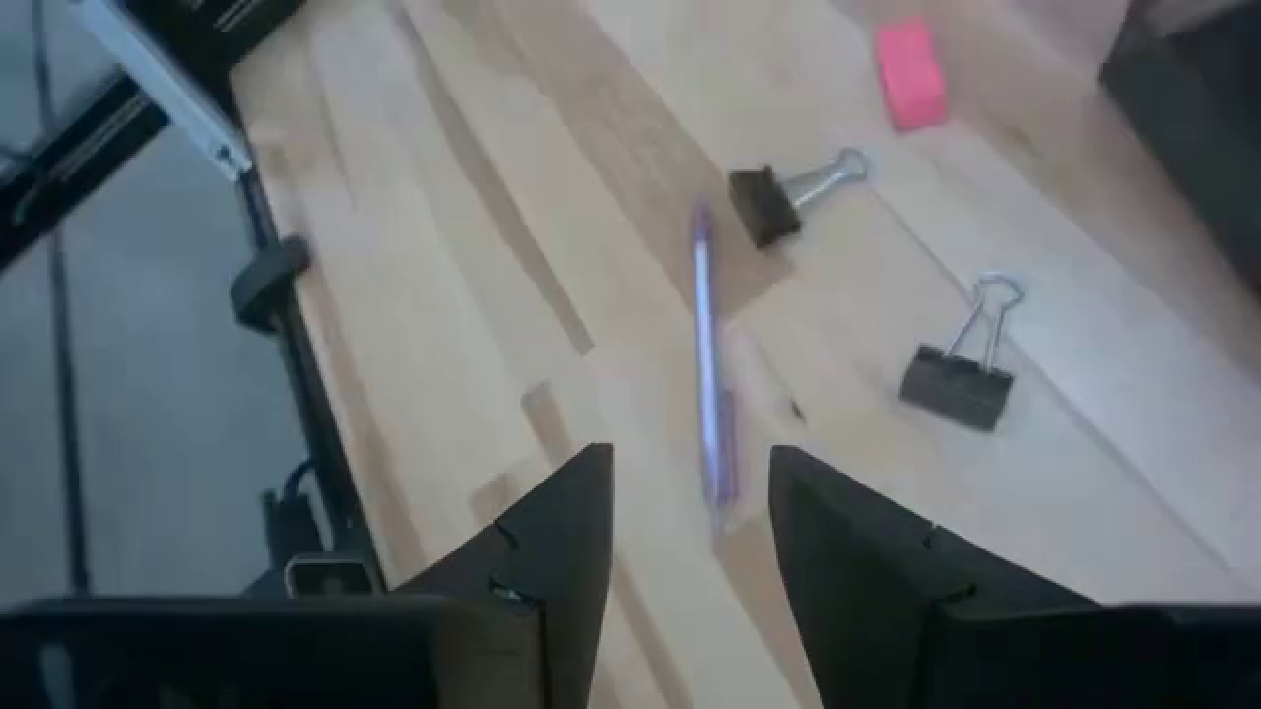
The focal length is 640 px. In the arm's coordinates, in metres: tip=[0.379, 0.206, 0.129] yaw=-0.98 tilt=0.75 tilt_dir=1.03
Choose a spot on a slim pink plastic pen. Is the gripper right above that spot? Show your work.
Slim pink plastic pen: pixel (704, 385)
Going straight down, the gripper lands at: (801, 516)
Error right in the picture ~ -0.033 m
Error up in the picture ~ 0.053 m
Picture right, in the arm's axes = (cos(yaw), sin(yaw)) = (cos(-0.98), sin(-0.98)) = (0.557, -0.830)
Picture up, in the arm's axes = (-sin(yaw), cos(yaw)) = (0.830, 0.557)
Move = error right * picture right + error up * picture up = -0.033 * (0.557, -0.830) + 0.053 * (0.830, 0.557) = (0.026, 0.057) m
New position = tip + move = (0.379, 0.206) + (0.026, 0.057) = (0.405, 0.263) m
Distance to move = sqrt(0.026**2 + 0.057**2) = 0.063 m
Lined up (within 0.02 m)? 0.063 >= 0.02, so no
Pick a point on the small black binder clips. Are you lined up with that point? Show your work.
Small black binder clips: pixel (954, 385)
Going straight down, the gripper lands at: (801, 516)
Error right in the picture ~ 0.055 m
Error up in the picture ~ 0.041 m
Picture right, in the arm's axes = (cos(yaw), sin(yaw)) = (cos(-0.98), sin(-0.98)) = (0.557, -0.830)
Picture up, in the arm's axes = (-sin(yaw), cos(yaw)) = (0.830, 0.557)
Move = error right * picture right + error up * picture up = 0.055 * (0.557, -0.830) + 0.041 * (0.830, 0.557) = (0.065, -0.023) m
New position = tip + move = (0.379, 0.206) + (0.065, -0.023) = (0.444, 0.183) m
Distance to move = sqrt(0.065**2 + (-0.023)**2) = 0.069 m
Lined up (within 0.02 m)? 0.069 >= 0.02, so no
